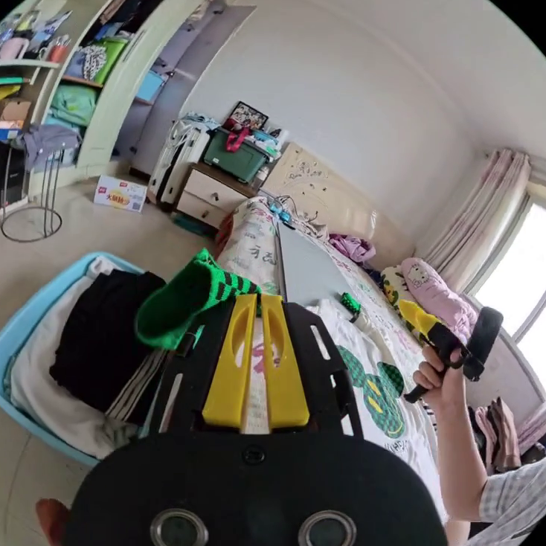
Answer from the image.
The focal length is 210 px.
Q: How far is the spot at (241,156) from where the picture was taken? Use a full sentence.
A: In camera coordinates, the spot at (241,156) has a depth of 1.58m.
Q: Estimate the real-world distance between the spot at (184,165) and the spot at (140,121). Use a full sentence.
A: In the real scene, the spot at (184,165) and the spot at (140,121) are separated by 0.97m, point to point.
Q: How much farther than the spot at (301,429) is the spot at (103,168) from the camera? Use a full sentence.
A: Measured from the camera, the spot at (103,168) sits behind the spot at (301,429) by 1.31m.
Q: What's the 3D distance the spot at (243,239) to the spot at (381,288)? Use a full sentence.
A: From the spot at (243,239) to the spot at (381,288) it is 1.49m.
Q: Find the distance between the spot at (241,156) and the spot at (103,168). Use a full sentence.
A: As the crow flies, the spot at (241,156) to the spot at (103,168) is 1.28m.
